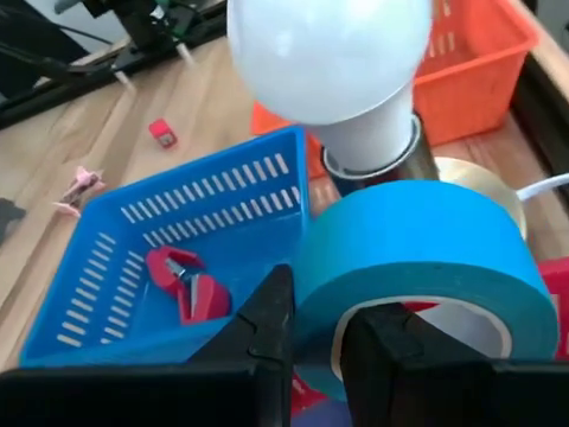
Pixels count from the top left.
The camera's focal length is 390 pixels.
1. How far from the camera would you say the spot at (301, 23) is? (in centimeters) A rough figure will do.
10 cm.
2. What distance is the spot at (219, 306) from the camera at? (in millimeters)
212 mm.
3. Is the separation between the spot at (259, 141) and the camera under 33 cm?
Yes.
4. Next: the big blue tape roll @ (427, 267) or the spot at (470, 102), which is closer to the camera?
The big blue tape roll @ (427, 267).
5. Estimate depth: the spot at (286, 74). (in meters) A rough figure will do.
0.10 m.
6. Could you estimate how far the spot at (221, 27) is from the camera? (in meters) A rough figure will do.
0.52 m.
